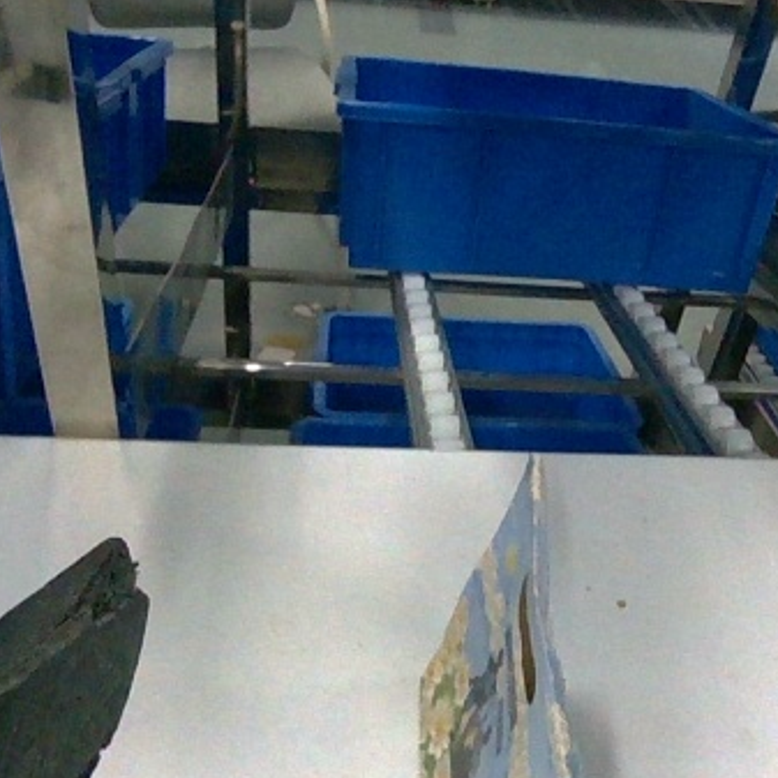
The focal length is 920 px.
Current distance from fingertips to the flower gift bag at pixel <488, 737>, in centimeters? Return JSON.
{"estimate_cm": 25.2}
